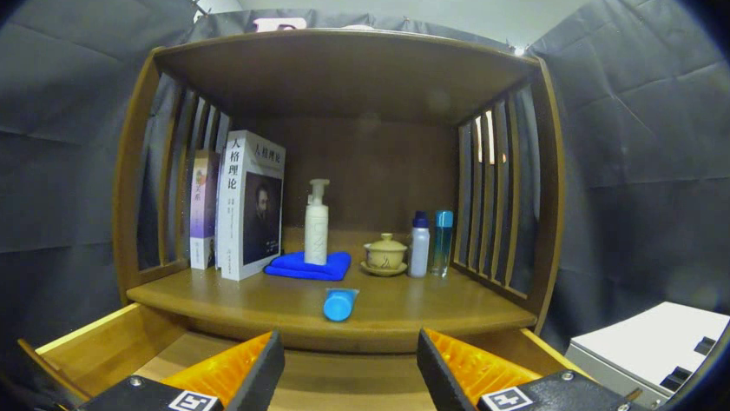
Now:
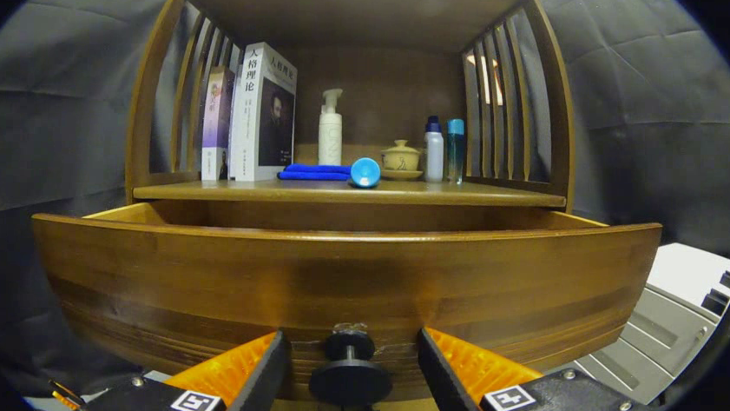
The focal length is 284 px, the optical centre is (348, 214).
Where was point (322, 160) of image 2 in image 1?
[308, 254]
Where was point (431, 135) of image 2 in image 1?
[418, 232]
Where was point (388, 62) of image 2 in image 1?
[380, 137]
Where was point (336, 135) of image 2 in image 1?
[322, 229]
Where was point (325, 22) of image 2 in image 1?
[313, 97]
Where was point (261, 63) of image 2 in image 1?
[244, 156]
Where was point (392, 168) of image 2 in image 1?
[376, 265]
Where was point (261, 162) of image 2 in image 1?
[246, 260]
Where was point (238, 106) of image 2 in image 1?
[222, 203]
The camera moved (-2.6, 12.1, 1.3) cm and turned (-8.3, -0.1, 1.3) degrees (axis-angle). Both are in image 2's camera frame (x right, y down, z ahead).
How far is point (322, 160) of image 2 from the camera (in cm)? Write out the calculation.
Match in image 1: (308, 254)
Lens distortion: too large to triangulate
Depth by eye: about 52.7 cm
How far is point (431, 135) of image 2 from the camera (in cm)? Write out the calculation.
Match in image 1: (418, 232)
Lens distortion: too large to triangulate
Depth by eye: about 49.3 cm
